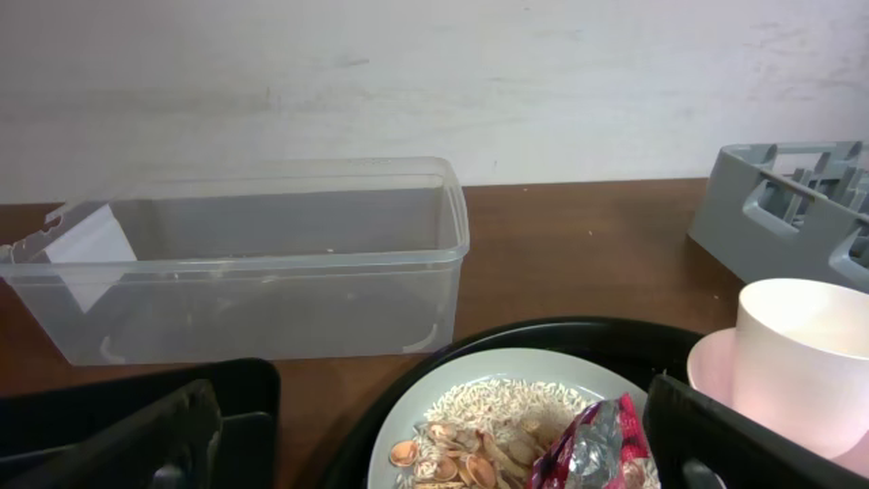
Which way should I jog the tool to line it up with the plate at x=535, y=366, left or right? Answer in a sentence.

To grasp the plate at x=535, y=366, the jaws have to slide right.

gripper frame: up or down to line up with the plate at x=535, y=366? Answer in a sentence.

In the gripper frame, the vertical direction toward the plate at x=535, y=366 is down.

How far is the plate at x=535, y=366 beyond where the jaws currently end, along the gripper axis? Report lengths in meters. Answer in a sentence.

In the gripper's forward direction, the gap from the tips to the plate at x=535, y=366 measures 0.171 m.

